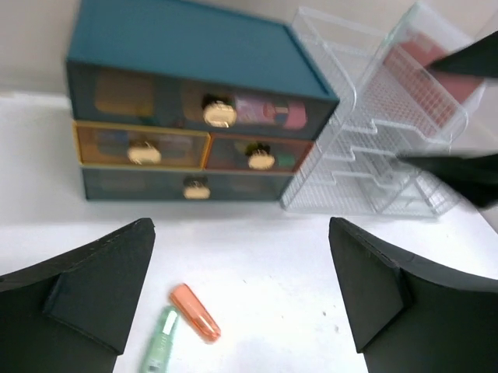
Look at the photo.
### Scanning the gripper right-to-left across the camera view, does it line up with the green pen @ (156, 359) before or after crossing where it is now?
after

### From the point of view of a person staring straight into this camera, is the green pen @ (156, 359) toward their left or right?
right

